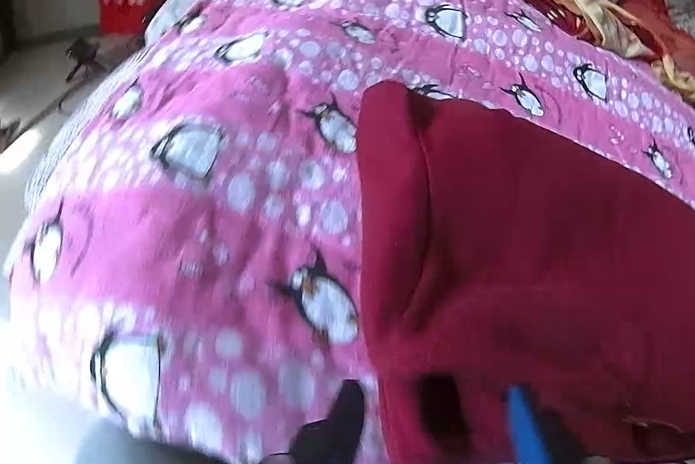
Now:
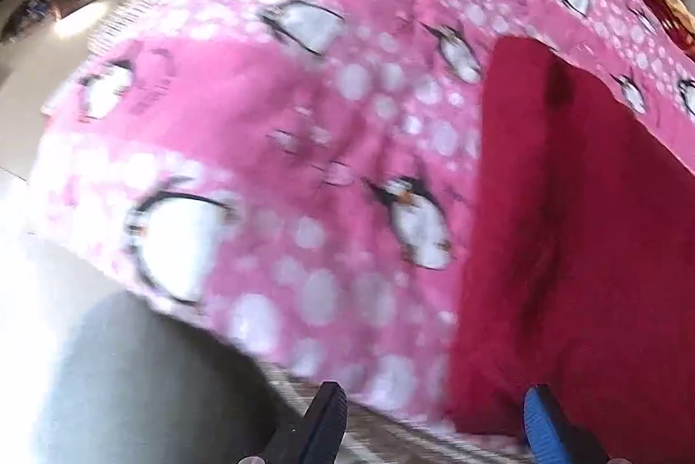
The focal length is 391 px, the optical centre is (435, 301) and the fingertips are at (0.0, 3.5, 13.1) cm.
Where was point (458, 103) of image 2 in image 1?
[341, 178]
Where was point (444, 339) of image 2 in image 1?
[369, 401]
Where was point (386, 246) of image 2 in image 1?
[298, 335]
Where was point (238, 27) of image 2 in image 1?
[134, 172]
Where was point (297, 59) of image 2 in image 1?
[186, 189]
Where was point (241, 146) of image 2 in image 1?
[157, 286]
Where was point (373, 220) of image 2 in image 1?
[282, 315]
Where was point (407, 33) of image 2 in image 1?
[284, 124]
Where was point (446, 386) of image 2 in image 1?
[380, 441]
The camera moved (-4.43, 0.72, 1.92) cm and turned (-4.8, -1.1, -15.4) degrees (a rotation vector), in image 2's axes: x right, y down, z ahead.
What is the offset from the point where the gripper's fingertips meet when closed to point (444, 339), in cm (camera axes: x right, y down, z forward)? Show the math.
Same point in image 1: (369, 401)
Lens distortion: small
With the camera's turn undone = (369, 401) rotated by (4.8, 1.1, 15.4) degrees = (358, 347)
Disparity in x = 358 - 444 = -86 px
Pixels from centre = 358 - 435 = -77 px
Depth = (focal length * move right - pixels from centre * move ahead) / disparity = (391 * (-4.43) - (-77) * 1.92) / (-86) = (-1732.13 - (-147.84)) / (-86) = -1584.29 / (-86) = 18.4 cm
Right of the camera = (x - centre x) * depth / focal length = (444 - 435) * 18.4 / 391 = 0.4 cm
Down from the camera = (y - centre y) * depth / focal length = (339 - 301) * 18.4 / 391 = 1.8 cm
Offset = (right, down, depth) - fingertips = (0.4, 1.8, 18.4) - (0.0, 3.5, 13.1) = (0.4, -1.7, 5.3) cm
Between the fingers? no
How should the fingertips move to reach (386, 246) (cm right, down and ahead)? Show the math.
Same point in image 1: (298, 335)
Lens distortion: too large to triangulate
Depth by eye ≈ 17.0 cm
Right of the camera = (x - centre x) * depth / focal length = (386 - 435) * 17.0 / 391 = -2.1 cm
Down from the camera = (y - centre y) * depth / focal length = (246 - 301) * 17.0 / 391 = -2.4 cm
Offset = (right, down, depth) - fingertips = (-2.1, -2.4, 17.0) - (0.0, 3.5, 13.1) = (-2.1, -5.9, 3.9) cm
Between the fingers? no
